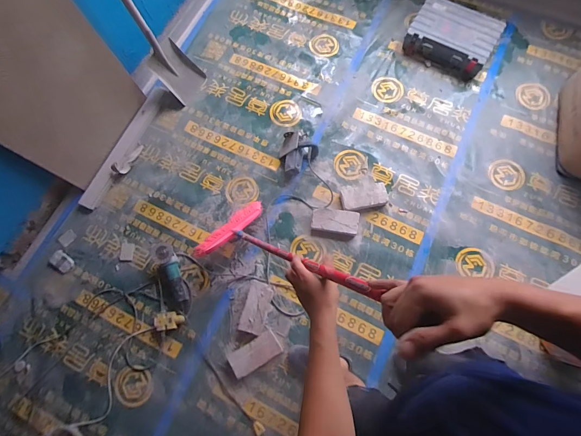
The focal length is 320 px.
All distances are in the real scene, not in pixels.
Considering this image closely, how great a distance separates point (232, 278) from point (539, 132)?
1.682m

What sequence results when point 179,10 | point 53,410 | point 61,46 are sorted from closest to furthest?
point 53,410 → point 61,46 → point 179,10

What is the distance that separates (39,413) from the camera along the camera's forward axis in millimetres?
1292

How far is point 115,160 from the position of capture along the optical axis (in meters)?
1.633

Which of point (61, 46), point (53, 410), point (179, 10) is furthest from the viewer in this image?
point (179, 10)

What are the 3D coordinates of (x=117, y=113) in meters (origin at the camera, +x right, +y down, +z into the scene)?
(-1.038, -0.630, 1.930)

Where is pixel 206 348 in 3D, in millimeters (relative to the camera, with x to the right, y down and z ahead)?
(-362, 560, 1378)

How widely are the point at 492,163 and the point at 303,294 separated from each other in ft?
4.651

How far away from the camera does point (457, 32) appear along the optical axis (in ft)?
5.425

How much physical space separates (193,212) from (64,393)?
899 millimetres

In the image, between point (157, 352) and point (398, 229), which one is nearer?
point (157, 352)

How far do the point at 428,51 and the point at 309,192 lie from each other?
3.305 ft

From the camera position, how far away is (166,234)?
60.50 inches

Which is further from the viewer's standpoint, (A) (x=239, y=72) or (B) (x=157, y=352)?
(A) (x=239, y=72)

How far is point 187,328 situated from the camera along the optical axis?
4.597ft

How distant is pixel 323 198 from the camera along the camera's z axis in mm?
1582

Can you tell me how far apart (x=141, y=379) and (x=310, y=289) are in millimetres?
1127

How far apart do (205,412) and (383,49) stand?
6.531ft

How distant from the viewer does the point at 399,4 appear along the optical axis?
1951 mm

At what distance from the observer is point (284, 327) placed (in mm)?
1398

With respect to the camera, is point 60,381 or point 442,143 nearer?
point 60,381

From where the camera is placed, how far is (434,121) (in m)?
1.645

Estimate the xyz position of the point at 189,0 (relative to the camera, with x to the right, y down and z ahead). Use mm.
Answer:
(-570, -1223, 1805)
